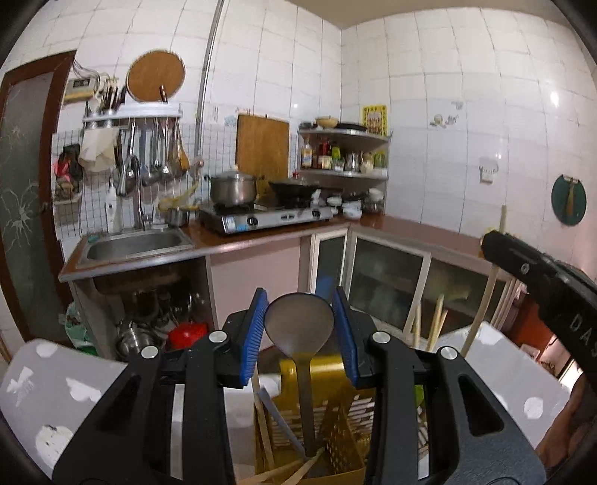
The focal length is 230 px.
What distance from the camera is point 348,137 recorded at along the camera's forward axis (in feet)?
5.537

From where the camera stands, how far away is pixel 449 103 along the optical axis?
123.3cm

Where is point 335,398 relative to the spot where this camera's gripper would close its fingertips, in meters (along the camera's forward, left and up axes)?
(0.030, -0.032, -0.102)

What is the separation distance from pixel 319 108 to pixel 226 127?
0.916 meters

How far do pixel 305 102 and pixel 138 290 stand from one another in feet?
5.870

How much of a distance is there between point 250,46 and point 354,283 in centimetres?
188.6

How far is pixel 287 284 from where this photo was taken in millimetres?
1297

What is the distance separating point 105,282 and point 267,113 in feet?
4.830

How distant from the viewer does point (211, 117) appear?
1237 millimetres

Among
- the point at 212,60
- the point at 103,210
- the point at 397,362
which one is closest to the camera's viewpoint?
the point at 397,362

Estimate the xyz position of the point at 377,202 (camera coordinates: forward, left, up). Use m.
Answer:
(1.764, -0.630, 0.283)

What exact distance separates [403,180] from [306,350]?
6.098ft

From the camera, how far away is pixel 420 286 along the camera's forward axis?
3.706 ft

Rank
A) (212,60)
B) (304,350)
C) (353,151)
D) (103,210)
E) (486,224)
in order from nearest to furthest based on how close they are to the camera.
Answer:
(304,350)
(103,210)
(212,60)
(486,224)
(353,151)

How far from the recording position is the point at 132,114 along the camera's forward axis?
0.850 metres

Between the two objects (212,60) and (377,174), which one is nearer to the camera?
(212,60)

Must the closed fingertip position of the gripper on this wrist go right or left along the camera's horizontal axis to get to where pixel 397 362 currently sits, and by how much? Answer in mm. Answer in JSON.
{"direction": "right", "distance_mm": 32}

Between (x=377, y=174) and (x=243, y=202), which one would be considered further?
(x=377, y=174)

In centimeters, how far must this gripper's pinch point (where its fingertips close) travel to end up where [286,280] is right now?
116.5

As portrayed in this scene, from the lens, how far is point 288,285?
1.305 meters

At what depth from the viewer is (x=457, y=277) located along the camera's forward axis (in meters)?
1.003

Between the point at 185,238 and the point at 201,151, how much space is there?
2.066ft

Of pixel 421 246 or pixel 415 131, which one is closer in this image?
pixel 421 246

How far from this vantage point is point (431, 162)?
4.812 ft

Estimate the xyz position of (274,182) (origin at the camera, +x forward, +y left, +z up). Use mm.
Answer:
(1342, 144, 327)

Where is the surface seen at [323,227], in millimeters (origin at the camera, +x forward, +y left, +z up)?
(1293, -140, 56)

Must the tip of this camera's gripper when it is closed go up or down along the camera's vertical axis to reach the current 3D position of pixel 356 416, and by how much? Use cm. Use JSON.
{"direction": "down", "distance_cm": 14.7}
